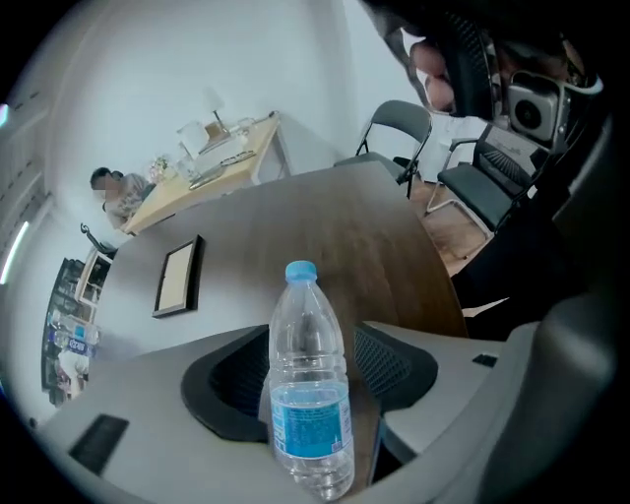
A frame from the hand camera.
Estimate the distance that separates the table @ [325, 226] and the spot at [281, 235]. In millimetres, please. 73 millimetres
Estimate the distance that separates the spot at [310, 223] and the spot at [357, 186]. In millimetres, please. 125 millimetres
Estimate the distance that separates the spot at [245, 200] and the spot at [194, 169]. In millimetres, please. 371 millimetres
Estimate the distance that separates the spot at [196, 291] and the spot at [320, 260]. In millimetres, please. 214 millimetres
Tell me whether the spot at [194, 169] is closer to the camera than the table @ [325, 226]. No
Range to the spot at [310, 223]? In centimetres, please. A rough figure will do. 24 centimetres
